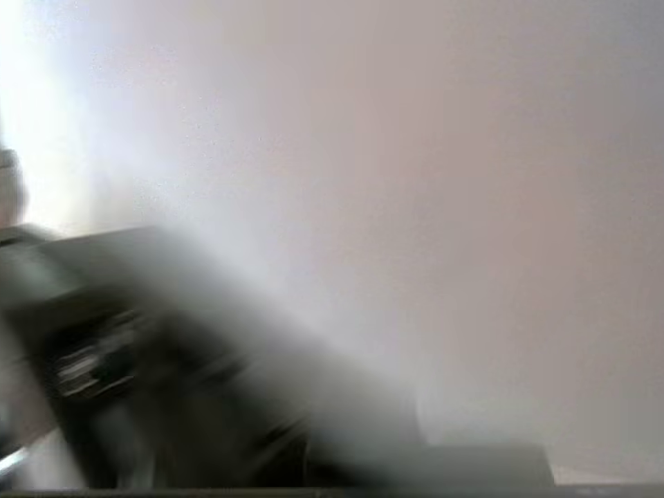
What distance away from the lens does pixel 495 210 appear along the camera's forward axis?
347 millimetres

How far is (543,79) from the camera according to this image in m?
0.307

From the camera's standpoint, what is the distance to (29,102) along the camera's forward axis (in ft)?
2.343

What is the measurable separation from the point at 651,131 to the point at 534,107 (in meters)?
0.076

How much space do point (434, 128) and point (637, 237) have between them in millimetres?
168

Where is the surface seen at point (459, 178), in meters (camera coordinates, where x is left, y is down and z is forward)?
(-0.102, -0.056, 0.354)

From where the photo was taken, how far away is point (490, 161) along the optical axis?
0.339 meters

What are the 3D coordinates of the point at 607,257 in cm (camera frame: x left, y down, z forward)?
(-20.0, 0.6, 31.3)

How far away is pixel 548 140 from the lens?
0.315 metres

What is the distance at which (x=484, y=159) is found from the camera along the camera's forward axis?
0.340 metres

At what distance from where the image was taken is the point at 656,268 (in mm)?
297

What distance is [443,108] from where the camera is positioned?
34.7cm

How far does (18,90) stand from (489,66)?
75.6 cm

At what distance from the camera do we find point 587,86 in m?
0.295

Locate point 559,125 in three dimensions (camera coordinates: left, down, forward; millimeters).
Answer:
(-162, -88, 309)
